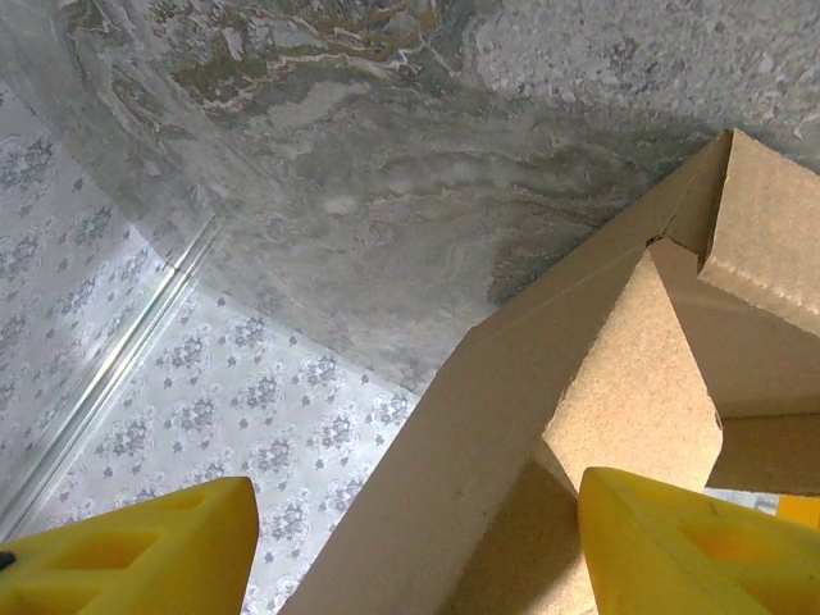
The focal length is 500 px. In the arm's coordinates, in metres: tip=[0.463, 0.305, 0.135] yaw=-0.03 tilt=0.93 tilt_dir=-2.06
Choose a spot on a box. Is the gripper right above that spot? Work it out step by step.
Box: at (615, 372)
Going straight down, the gripper lands at: (634, 79)
Offset right in the image ≈ 0.027 m (measured parallel to the ground, though from here the point appears left of the landing spot)
Offset up in the image ≈ -0.014 m
Image right, in the arm's axes = (cos(yaw), sin(yaw)) = (cos(-0.03), sin(-0.03)) = (1.000, -0.030)
Image up, in the arm's axes = (-sin(yaw), cos(yaw)) = (0.030, 1.000)
Move = offset right × image right + offset up × image up = 0.027 × (1.000, -0.030) + (-0.014) × (0.030, 1.000) = (0.027, -0.015) m
New position = tip + move = (0.463, 0.305) + (0.027, -0.015) = (0.490, 0.290) m
Length of the move = √(0.027² + (-0.015)²) = 0.031 m
Lined up (within 0.02 m)? 0.031 ≥ 0.02, so no
